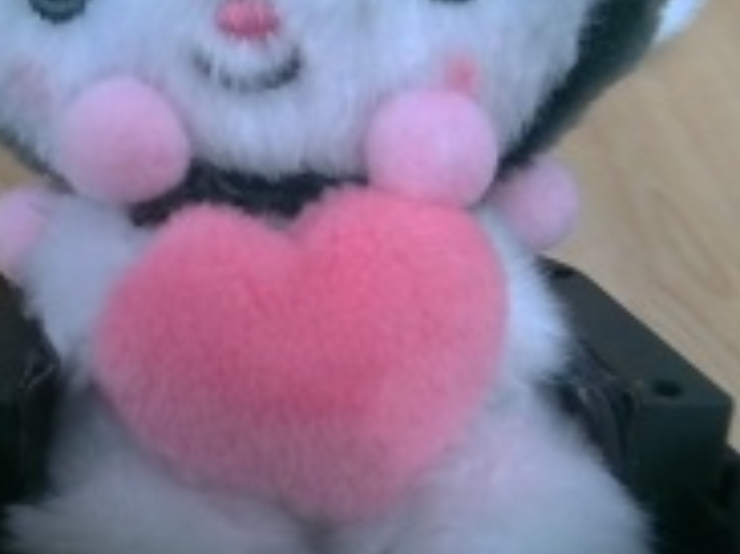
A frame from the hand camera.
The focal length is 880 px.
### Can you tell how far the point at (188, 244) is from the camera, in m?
approximately 0.067 m

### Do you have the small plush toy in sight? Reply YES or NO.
YES

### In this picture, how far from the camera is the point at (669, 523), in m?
approximately 0.080 m

